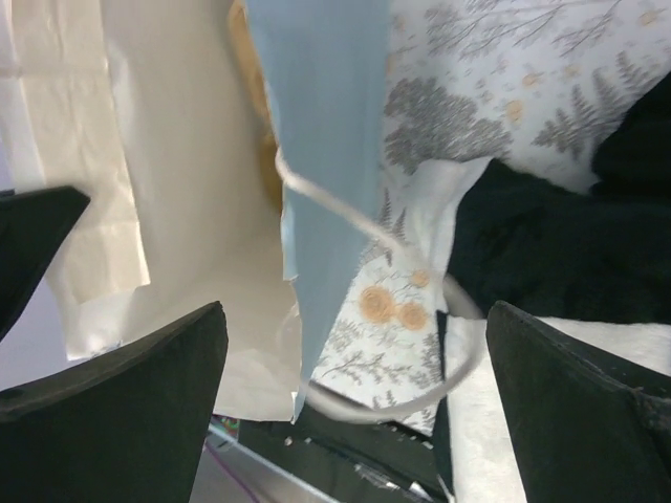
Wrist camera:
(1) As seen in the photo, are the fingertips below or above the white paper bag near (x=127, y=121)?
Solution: The fingertips appear below the white paper bag near (x=127, y=121) in the photo.
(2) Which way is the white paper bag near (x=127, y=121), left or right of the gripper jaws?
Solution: Left, as far as I can tell.
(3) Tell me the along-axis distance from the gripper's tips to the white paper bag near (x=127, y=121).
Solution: The white paper bag near (x=127, y=121) is 4.8 in ahead.
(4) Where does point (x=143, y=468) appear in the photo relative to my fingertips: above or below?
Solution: In the photo, point (x=143, y=468) is below the fingertips.
